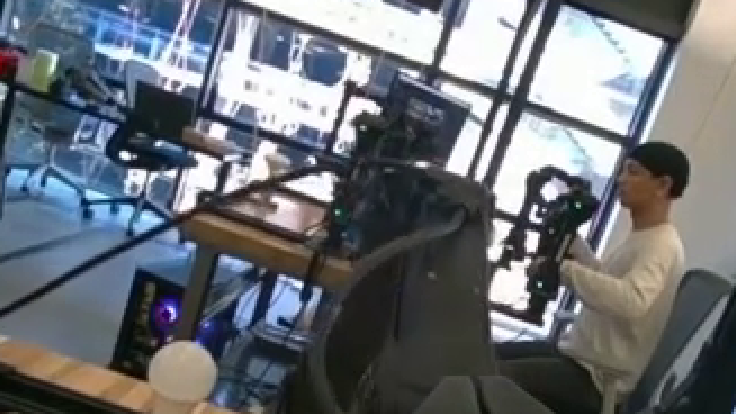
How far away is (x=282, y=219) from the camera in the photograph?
7.433 ft

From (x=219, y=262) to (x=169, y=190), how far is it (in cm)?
256.7

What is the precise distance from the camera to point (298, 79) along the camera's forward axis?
463.1cm

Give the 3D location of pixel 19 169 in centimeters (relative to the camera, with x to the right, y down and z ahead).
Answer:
(-218.6, -22.0, 475.4)

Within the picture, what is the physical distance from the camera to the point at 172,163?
14.368ft

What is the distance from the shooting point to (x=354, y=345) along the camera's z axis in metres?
0.34

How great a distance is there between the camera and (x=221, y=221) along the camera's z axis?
2.09m

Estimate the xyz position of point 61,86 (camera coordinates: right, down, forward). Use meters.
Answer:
(-1.790, -0.693, 4.485)

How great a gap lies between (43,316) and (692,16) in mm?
3781

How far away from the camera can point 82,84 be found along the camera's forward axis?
4.52m

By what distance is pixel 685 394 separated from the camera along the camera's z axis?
2.221ft

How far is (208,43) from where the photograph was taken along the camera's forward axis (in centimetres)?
466.2

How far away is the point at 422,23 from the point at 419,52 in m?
0.17

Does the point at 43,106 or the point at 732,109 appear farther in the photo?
the point at 43,106

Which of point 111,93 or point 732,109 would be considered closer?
point 732,109

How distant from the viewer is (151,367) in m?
0.65

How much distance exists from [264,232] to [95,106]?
2766 mm

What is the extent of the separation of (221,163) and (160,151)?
0.41 meters

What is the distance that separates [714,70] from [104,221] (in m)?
3.85

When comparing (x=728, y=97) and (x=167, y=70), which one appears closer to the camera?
(x=728, y=97)

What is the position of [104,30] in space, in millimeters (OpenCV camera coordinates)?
(-1604, -1066, 4700)
